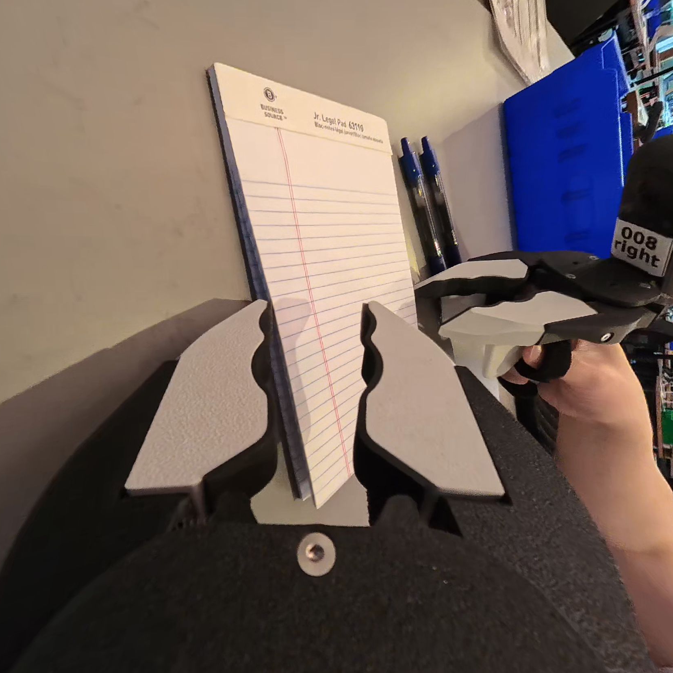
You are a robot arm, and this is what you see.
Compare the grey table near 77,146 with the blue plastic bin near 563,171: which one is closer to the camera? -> the grey table
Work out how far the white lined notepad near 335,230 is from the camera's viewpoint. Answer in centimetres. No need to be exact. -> approx. 19 centimetres
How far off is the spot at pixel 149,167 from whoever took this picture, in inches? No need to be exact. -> approx. 5 inches
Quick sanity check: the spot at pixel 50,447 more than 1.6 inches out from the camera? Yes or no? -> yes
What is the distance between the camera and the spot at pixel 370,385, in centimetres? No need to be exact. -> approx. 11 centimetres
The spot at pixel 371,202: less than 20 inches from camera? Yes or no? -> yes
